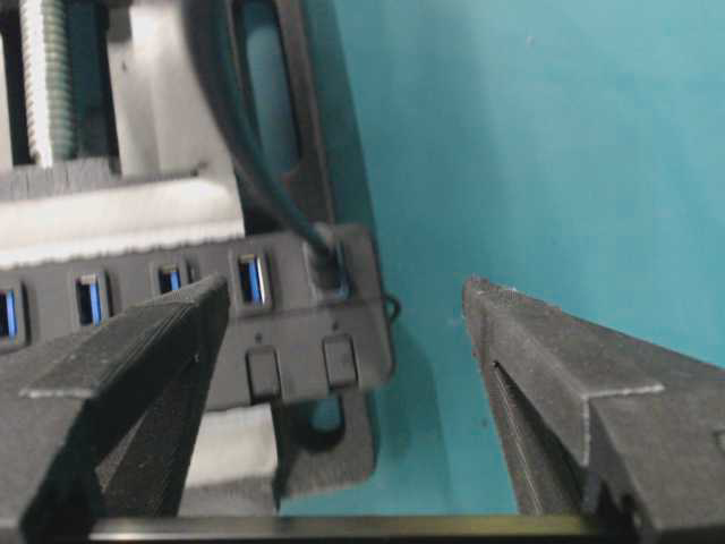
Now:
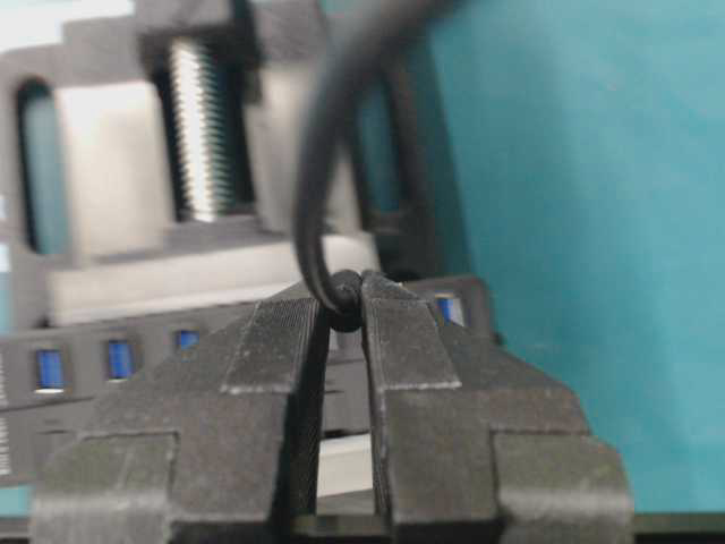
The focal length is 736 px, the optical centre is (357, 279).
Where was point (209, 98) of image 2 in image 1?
[53, 28]
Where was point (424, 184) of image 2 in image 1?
[318, 137]
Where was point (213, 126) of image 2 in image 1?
[58, 60]
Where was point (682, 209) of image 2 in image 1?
[608, 168]
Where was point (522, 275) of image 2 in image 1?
[433, 241]
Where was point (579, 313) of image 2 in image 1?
[497, 282]
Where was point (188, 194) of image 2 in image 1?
[33, 138]
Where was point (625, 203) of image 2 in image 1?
[546, 162]
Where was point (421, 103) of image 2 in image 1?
[319, 55]
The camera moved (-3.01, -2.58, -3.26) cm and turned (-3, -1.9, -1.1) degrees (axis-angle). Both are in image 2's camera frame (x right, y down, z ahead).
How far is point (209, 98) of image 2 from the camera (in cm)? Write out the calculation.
Same point in image 1: (53, 28)
Lens distortion: small
Without the rotation = (53, 28) rotated by (3, 1.9, 1.1) degrees = (81, -18)
Shift in x = 81 - 209 = -128 px
Pixels from centre = 81 - 357 = -276 px
Depth = (focal length * move right - pixels from centre * move ahead) / shift = (736 * (-3.01) - (-276) * (-3.26)) / (-128) = (-2215.36 - 899.76) / (-128) = -3115.12 / (-128) = 24.3 cm
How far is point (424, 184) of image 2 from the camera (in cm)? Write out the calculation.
Same point in image 1: (318, 137)
Lens distortion: small
Without the rotation = (318, 137) rotated by (3, 1.9, 1.1) degrees = (345, 96)
Shift in y = 96 - 184 = -88 px
Pixels from centre = 96 - 279 = -183 px
Depth = (focal length * move down - pixels from centre * move ahead) / shift = (736 * (-2.58) - (-183) * (-3.26)) / (-88) = (-1898.88 - 596.58) / (-88) = -2495.46 / (-88) = 28.4 cm
